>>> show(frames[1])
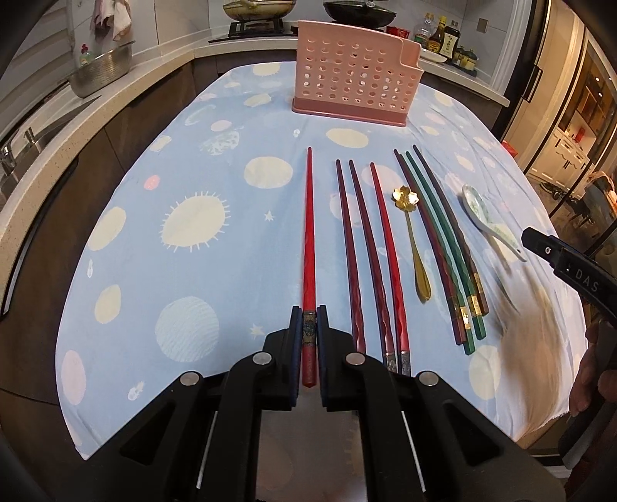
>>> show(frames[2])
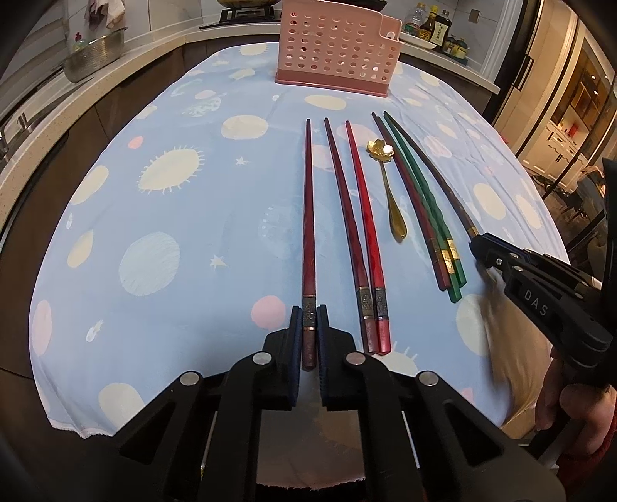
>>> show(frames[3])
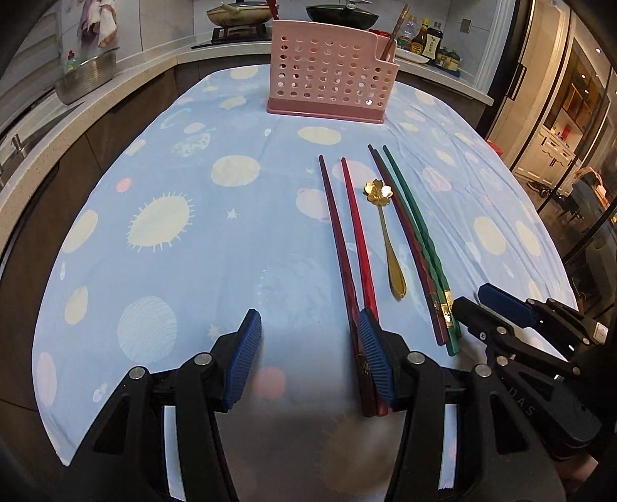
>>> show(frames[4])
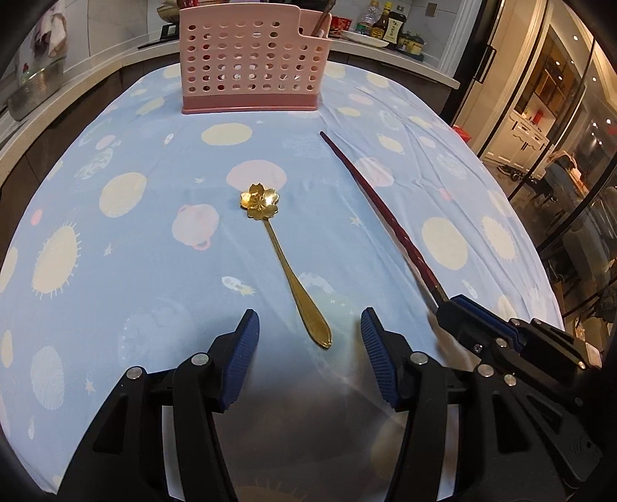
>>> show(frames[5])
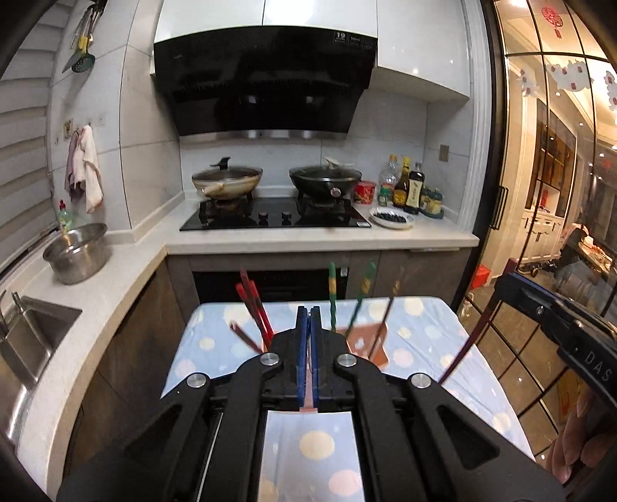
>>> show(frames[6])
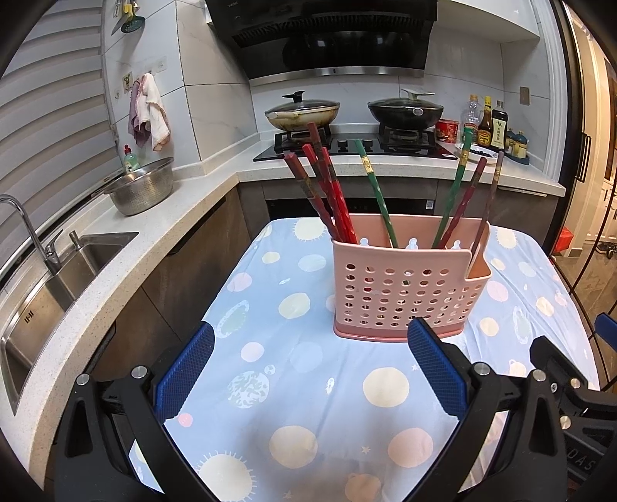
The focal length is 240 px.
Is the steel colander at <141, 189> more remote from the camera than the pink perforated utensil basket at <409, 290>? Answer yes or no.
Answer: yes
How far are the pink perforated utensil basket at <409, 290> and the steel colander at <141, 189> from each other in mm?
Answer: 723 mm
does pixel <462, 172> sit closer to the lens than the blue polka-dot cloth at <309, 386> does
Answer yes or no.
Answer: yes
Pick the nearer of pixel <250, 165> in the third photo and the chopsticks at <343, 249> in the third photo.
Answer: the chopsticks at <343, 249> in the third photo
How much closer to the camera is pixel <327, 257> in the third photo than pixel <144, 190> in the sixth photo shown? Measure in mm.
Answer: 398 mm
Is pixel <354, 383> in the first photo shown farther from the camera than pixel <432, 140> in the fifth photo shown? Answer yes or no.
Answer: no
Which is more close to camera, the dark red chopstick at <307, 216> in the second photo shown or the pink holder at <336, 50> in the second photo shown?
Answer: the dark red chopstick
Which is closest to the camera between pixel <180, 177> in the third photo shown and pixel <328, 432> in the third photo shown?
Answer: pixel <328, 432> in the third photo shown
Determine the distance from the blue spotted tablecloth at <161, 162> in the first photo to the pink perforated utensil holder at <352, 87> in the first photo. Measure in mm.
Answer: 270 mm
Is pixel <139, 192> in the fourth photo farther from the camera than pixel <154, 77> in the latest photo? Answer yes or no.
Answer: no
